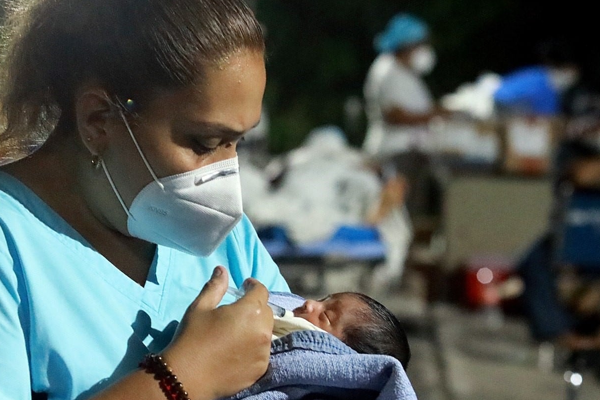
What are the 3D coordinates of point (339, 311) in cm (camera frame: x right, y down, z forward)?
(6, 18, 213)

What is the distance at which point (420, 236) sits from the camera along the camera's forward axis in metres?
12.1

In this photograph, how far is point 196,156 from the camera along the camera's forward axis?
70.3 inches

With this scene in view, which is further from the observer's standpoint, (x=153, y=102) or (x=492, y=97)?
(x=492, y=97)

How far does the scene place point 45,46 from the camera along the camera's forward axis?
71.6 inches

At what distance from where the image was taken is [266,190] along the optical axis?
27.7 ft

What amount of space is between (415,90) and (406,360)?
9.37m

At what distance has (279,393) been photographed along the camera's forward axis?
177 centimetres

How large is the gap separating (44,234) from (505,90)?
1189 centimetres

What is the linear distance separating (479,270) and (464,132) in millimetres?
1347

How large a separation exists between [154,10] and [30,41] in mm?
224

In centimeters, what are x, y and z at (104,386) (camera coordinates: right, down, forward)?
(-25, 24, 168)

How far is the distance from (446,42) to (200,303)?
18094mm

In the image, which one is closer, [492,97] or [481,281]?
[481,281]

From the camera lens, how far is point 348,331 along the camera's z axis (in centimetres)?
210

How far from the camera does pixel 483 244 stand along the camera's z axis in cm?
1091

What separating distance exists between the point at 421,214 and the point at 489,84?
347 cm

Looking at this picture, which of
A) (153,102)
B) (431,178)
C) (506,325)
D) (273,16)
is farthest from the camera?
(273,16)

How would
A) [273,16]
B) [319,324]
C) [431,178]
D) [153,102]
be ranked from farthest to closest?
[273,16]
[431,178]
[319,324]
[153,102]

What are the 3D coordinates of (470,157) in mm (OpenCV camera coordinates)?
(1455, -361, 11292)

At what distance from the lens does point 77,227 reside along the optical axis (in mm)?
1787

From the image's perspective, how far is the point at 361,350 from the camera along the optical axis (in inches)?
82.2

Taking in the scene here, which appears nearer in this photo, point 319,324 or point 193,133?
point 193,133
